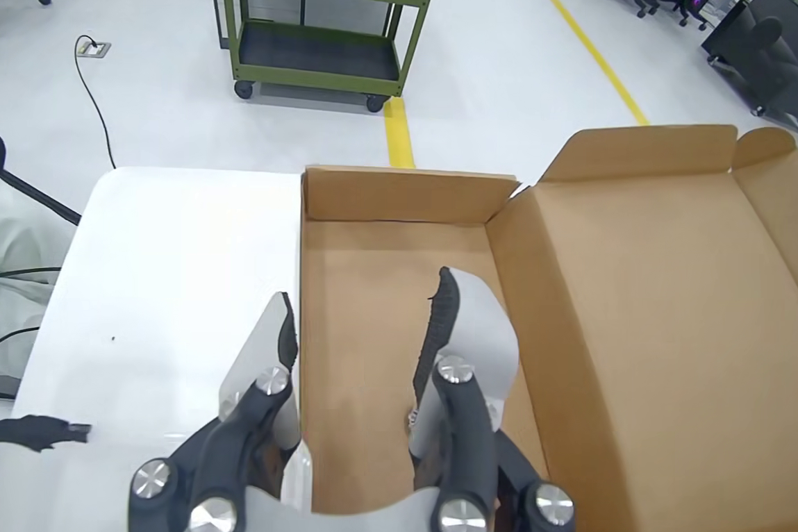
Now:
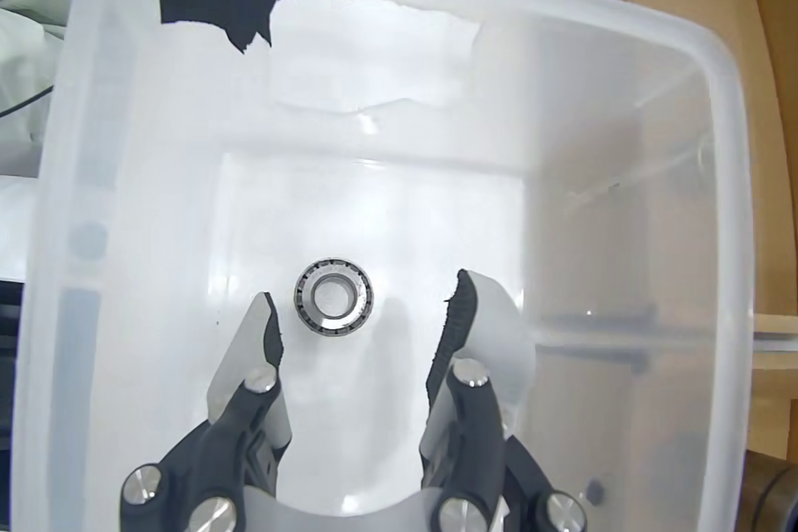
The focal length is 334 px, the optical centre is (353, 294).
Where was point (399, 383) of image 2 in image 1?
out of view
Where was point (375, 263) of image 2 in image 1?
out of view
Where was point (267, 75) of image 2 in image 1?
[106, 397]
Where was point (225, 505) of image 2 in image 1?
on the gripper
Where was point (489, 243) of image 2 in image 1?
hidden
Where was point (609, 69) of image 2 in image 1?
hidden
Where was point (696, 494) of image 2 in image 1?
out of view
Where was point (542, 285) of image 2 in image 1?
out of view
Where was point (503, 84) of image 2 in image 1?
hidden
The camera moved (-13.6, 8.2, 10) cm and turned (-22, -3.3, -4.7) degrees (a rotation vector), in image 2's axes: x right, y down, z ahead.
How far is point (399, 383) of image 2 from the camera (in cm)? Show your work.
In image 1: out of view, so can't triangulate
Depth: about 17.3 cm
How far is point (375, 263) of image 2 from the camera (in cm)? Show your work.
In image 1: out of view, so can't triangulate
Depth: about 17.6 cm
